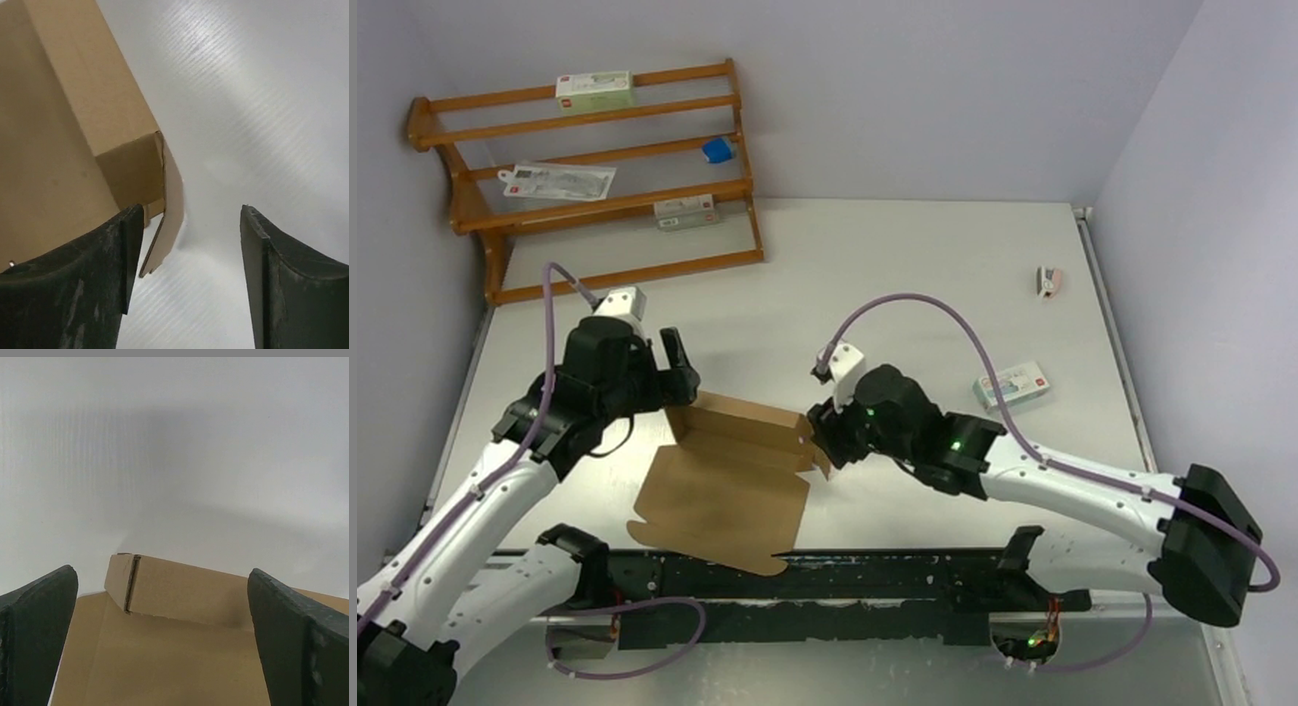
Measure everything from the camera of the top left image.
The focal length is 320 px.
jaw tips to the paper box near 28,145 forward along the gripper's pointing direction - 12 centimeters
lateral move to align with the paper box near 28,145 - 15 centimeters to the left
